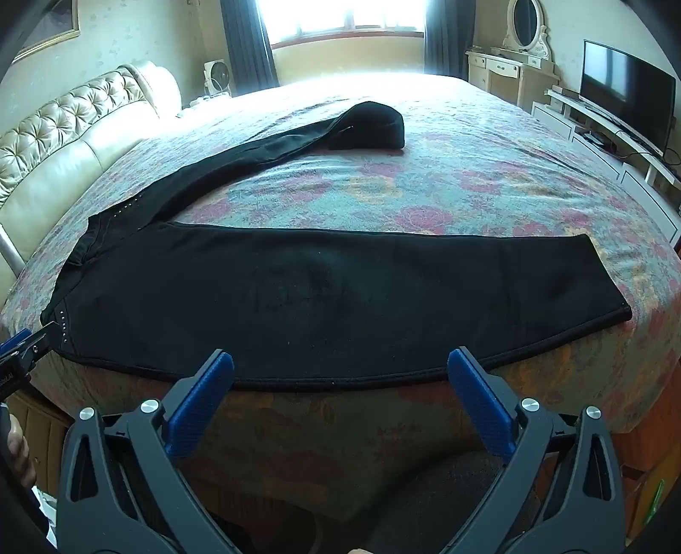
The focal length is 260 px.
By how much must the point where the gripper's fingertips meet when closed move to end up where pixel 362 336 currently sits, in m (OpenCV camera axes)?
(0.014, 0.009, 0.069)

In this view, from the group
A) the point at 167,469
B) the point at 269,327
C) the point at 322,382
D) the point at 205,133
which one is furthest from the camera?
the point at 205,133

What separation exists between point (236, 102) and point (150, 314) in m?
1.334

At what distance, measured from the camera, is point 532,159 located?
387 millimetres

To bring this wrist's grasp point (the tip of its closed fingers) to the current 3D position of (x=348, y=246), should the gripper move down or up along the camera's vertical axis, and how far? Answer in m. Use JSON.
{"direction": "up", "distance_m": 0.067}

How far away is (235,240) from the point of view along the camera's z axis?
0.288m

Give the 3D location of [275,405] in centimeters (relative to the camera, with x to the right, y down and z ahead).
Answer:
(-5.0, 9.5, 17.6)

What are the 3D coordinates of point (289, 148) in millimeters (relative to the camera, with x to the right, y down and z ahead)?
(-102, -249, 460)

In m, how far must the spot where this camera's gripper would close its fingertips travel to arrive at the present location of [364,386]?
0.063

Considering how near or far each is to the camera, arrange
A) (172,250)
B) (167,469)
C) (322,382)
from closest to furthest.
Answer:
(167,469)
(322,382)
(172,250)

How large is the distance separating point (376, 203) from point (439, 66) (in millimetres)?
2966

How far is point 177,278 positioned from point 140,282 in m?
0.065

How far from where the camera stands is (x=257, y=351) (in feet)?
0.647

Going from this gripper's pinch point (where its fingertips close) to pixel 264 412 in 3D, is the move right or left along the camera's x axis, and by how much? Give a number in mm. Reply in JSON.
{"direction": "left", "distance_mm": 60}

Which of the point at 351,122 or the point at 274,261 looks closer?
the point at 274,261

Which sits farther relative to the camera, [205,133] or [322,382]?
[205,133]

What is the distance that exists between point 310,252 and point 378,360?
12.9 centimetres

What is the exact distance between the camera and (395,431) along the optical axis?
0.521ft

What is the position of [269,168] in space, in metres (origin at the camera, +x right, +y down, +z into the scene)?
(-0.126, -0.189, 0.418)

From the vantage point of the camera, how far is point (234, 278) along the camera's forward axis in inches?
9.87

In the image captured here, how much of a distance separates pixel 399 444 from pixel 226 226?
0.984ft

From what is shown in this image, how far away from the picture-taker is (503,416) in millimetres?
62

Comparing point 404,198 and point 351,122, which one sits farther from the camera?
point 351,122

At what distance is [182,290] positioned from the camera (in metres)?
0.246

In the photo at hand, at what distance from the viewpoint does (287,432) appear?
165 mm

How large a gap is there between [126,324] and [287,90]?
1.290 m

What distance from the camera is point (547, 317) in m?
0.182
